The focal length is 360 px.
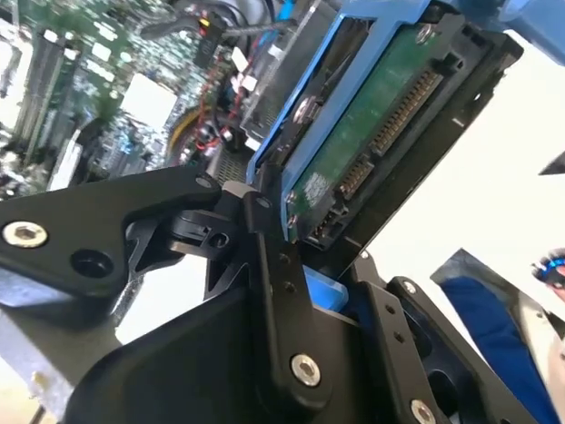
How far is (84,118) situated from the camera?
1.317 feet

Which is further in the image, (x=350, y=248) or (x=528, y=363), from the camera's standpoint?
(x=528, y=363)

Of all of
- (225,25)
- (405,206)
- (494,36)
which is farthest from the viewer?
(405,206)

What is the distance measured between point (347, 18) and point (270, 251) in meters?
0.118

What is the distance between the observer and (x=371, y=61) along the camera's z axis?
4.49 inches

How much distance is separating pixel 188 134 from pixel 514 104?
14.63 inches

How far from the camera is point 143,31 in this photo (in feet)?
1.183

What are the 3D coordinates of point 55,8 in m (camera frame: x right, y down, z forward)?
(-0.223, -0.200, 0.348)

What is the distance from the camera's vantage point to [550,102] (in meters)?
0.411

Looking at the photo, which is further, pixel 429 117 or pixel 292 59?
pixel 292 59

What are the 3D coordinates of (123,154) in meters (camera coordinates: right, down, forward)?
(-0.187, -0.068, 0.423)

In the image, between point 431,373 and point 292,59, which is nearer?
point 431,373

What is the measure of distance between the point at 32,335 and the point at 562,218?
70.3 cm

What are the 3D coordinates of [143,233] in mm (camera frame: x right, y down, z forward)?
(-36, 6, 94)

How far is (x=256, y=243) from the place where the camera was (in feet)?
0.309

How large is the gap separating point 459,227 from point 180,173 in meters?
0.507

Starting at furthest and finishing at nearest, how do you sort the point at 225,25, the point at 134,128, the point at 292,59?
the point at 134,128, the point at 225,25, the point at 292,59

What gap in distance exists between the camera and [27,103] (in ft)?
1.286

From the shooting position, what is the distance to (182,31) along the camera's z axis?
362mm

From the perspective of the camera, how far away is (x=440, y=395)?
3.83 inches

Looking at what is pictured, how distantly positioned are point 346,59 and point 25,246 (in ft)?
0.404

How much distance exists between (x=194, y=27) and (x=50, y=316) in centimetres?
36.4

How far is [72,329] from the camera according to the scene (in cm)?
6.5
